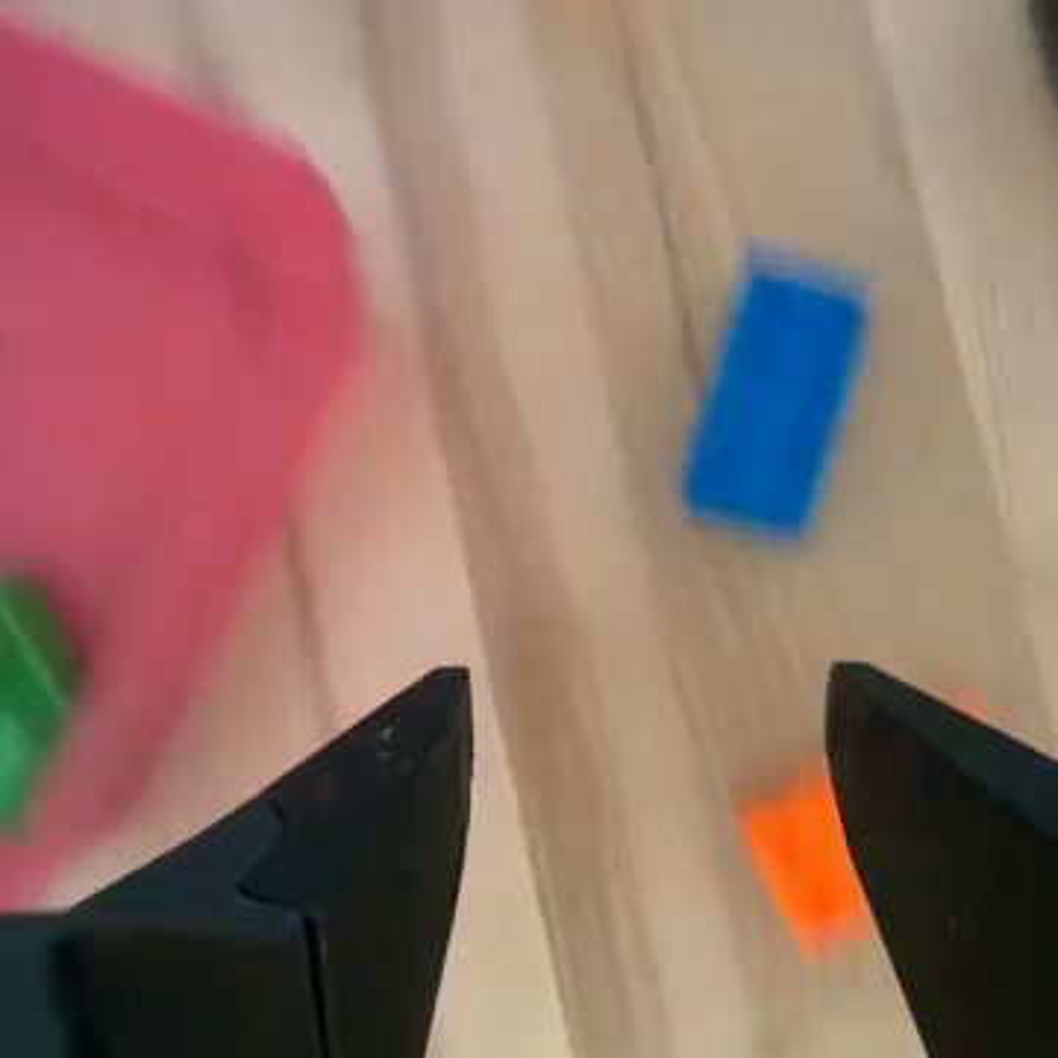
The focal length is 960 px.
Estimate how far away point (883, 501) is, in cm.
25.2
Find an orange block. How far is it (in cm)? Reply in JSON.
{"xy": [806, 862], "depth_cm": 22.9}
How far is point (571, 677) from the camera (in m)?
0.251
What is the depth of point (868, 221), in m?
0.259
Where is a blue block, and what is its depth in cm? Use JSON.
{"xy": [780, 398], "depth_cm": 23.4}
